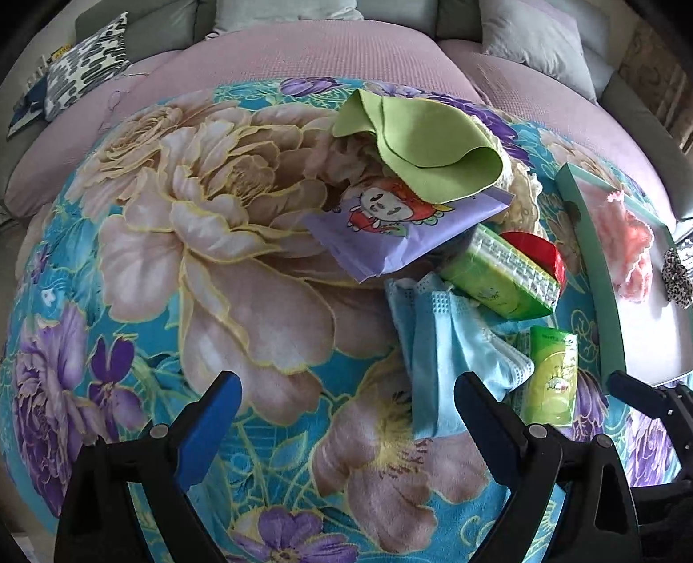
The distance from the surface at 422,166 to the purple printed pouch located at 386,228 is 0.057 meters.
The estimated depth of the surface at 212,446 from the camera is 0.075 meters.
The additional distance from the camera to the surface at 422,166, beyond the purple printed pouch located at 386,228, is 0.027 meters.
